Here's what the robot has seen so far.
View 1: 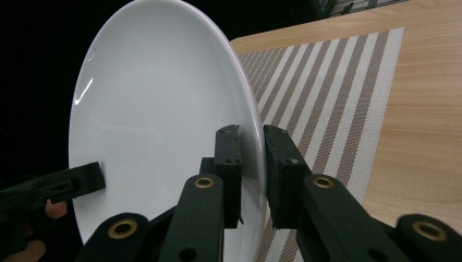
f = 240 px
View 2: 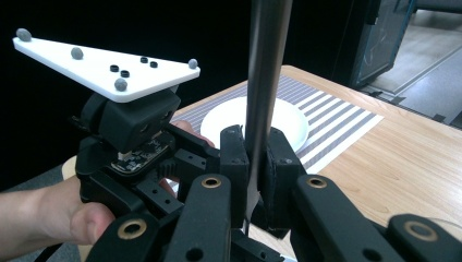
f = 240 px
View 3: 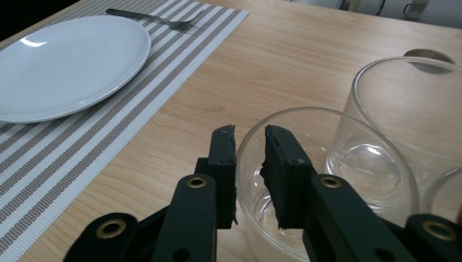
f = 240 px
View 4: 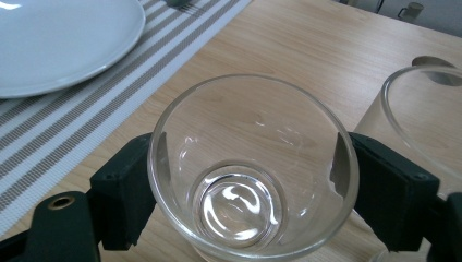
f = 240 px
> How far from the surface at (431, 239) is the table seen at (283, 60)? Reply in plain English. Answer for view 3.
A straight line from the table seen at (283, 60) to the surface at (431, 239) would be 25.4 cm long.
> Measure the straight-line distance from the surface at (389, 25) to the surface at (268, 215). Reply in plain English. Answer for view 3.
Measured in 3D, the distance from the surface at (389, 25) to the surface at (268, 215) is 30.8 cm.
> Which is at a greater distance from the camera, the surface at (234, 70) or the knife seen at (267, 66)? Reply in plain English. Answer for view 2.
Between the knife seen at (267, 66) and the surface at (234, 70), the one that lies farther from the camera is the surface at (234, 70).
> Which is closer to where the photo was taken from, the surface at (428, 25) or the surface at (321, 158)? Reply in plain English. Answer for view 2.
Between the surface at (428, 25) and the surface at (321, 158), the lens is nearest to the surface at (321, 158).
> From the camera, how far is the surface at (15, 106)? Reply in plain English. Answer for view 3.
The surface at (15, 106) is at a depth of 25.5 cm.
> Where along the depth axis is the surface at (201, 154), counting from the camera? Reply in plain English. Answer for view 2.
The depth of the surface at (201, 154) is 18.0 cm.
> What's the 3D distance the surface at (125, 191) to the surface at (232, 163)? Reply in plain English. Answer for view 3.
In the real scene, the surface at (125, 191) and the surface at (232, 163) are separated by 14.9 cm, point to point.
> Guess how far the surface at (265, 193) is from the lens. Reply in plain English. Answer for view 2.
Along the camera's viewing axis, the surface at (265, 193) is 8.7 cm out.
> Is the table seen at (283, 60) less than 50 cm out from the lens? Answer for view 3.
Yes
